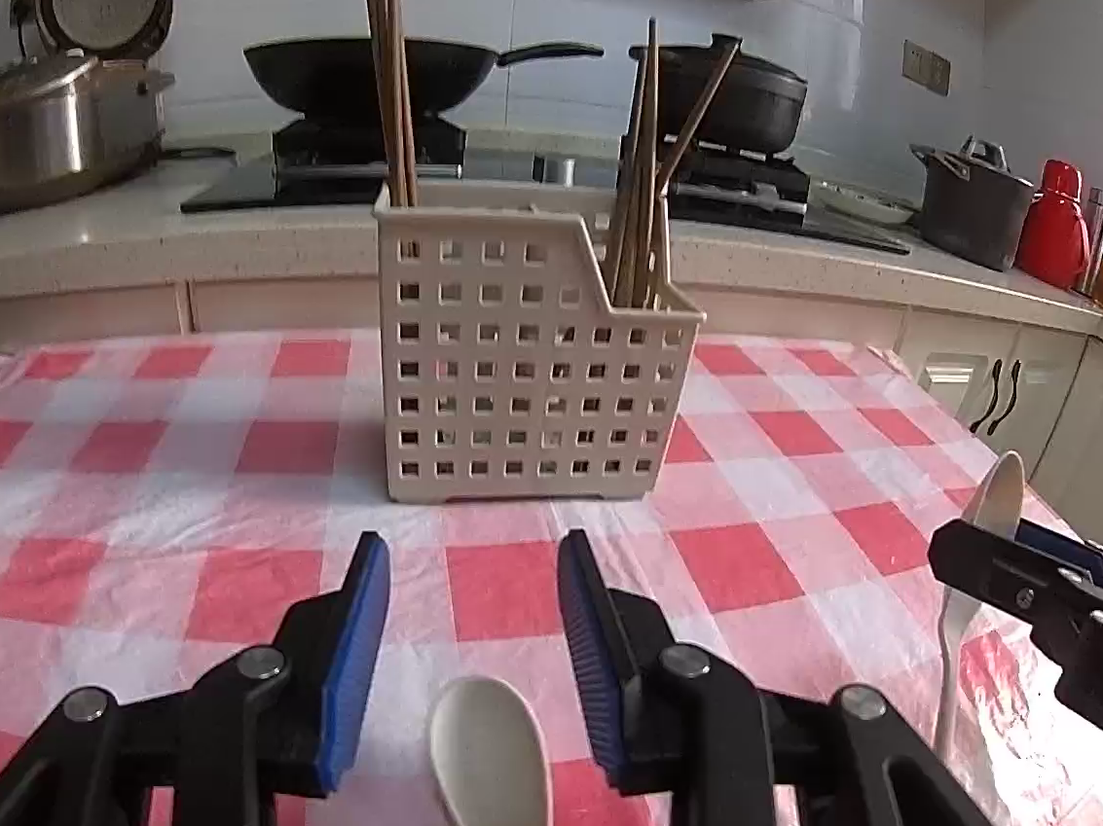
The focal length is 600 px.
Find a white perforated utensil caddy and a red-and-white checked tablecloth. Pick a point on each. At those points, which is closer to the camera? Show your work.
White perforated utensil caddy: pixel (527, 367), depth ≈ 26.9 cm
Red-and-white checked tablecloth: pixel (108, 561), depth ≈ 24.2 cm
Comparison: 24.2 < 26.9
Closer: red-and-white checked tablecloth
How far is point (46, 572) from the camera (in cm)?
22.9
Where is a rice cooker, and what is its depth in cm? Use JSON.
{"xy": [50, 124], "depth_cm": 51.6}
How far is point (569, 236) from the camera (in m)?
0.234
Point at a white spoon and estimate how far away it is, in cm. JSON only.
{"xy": [493, 775], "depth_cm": 16.7}
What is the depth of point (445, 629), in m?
0.232
